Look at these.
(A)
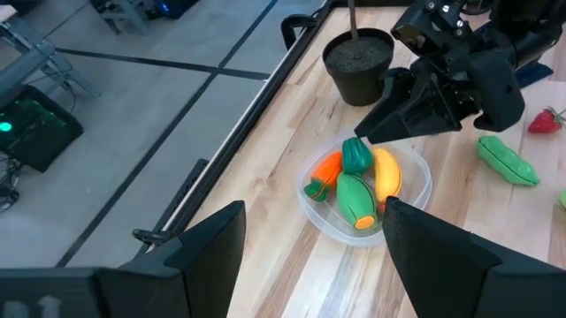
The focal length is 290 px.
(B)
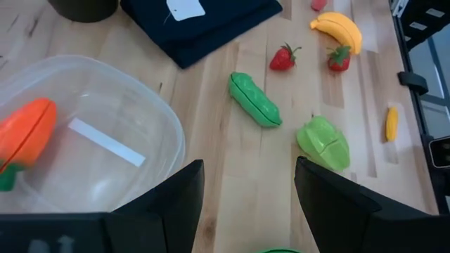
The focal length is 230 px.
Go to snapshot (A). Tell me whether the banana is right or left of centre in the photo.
Right
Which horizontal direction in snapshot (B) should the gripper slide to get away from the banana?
Left
